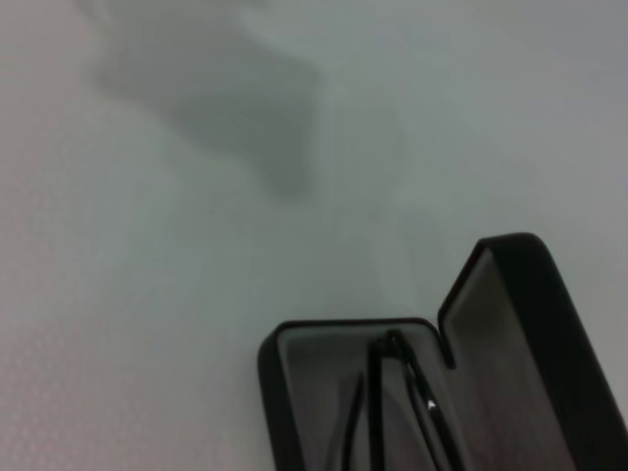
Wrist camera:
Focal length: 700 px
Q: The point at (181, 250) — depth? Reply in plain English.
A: 20.9 centimeters, roughly.
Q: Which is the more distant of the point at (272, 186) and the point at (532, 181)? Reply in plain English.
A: The point at (532, 181) sits farther back.
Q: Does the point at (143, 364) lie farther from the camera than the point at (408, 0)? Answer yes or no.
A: No.
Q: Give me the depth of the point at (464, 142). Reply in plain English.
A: Depth: 30.3 centimeters.
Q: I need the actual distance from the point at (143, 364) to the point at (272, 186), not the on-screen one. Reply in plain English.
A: About 7.8 centimeters, straight-line.
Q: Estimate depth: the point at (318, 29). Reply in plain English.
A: 29.0 centimeters or so.
